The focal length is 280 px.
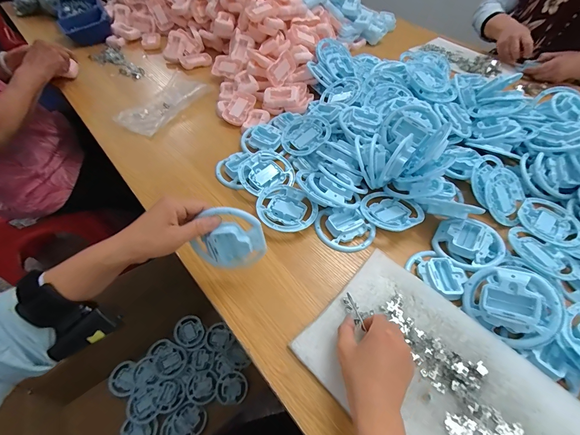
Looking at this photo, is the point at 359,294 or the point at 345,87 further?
the point at 345,87

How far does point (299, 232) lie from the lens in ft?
1.561

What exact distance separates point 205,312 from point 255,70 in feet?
2.717

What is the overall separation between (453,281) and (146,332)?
38.05 inches

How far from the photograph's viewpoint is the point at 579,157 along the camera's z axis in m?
0.522

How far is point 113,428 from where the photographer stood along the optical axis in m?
0.891

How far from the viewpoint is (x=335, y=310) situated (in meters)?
0.398

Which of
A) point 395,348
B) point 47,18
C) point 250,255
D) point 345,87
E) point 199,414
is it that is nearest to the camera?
point 395,348

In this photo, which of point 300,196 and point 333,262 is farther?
point 300,196

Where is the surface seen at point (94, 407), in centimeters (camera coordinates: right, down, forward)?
(-61.3, 59.6, 89.1)

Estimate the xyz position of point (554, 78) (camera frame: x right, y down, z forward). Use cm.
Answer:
(76.5, -40.3, 82.2)

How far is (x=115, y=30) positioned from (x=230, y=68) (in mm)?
457

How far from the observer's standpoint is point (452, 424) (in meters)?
0.324

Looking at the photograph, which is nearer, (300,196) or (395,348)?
(395,348)

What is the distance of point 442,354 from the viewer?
1.212 feet

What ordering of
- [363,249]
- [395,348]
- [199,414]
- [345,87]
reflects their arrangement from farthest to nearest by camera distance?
[199,414] → [345,87] → [363,249] → [395,348]

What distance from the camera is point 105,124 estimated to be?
648 millimetres

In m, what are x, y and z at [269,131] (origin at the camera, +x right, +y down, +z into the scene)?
(-0.044, -0.183, 0.601)

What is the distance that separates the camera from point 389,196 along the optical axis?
0.533 m

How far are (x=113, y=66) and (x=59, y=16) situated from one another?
0.328m

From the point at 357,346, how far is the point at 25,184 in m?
0.851

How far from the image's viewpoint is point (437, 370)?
1.169 ft

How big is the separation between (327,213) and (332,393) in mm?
272
